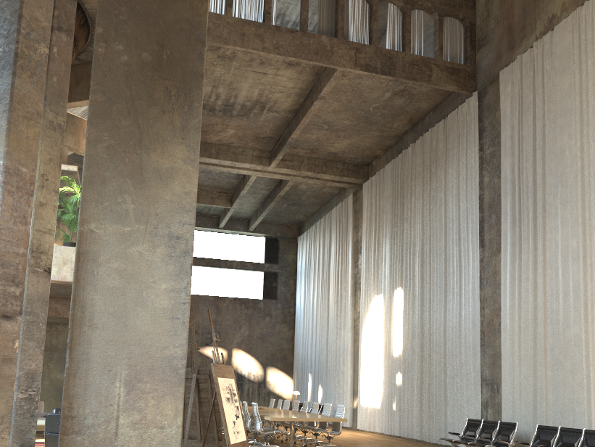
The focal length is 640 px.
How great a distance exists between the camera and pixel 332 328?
24595 millimetres

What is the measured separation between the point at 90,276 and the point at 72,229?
8424 mm

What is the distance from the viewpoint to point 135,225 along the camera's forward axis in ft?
20.8

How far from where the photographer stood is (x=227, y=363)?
29.5 m

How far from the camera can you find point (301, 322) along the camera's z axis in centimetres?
2893

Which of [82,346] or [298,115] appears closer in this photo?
[82,346]

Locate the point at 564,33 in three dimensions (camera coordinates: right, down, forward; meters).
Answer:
(5.25, -3.71, 12.78)

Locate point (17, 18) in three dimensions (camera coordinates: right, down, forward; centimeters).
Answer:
(-237, -172, 576)

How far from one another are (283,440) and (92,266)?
11.3 m

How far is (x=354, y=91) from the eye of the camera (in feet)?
58.1

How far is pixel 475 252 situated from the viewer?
591 inches

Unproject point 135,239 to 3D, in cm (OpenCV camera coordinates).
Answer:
(-157, 16, 631)

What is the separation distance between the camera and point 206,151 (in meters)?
21.7

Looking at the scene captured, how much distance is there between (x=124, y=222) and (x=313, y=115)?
13590mm

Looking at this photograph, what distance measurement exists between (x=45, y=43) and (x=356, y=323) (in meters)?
17.9

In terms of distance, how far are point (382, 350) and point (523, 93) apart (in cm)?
905

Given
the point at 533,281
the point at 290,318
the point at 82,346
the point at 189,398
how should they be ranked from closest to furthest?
the point at 82,346 → the point at 189,398 → the point at 533,281 → the point at 290,318

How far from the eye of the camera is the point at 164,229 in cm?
641

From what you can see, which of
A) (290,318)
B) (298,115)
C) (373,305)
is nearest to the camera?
(298,115)

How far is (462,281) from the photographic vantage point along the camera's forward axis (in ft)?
50.6

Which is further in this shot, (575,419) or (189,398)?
(575,419)

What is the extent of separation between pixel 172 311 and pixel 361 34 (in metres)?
11.6

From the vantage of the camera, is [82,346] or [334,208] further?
[334,208]
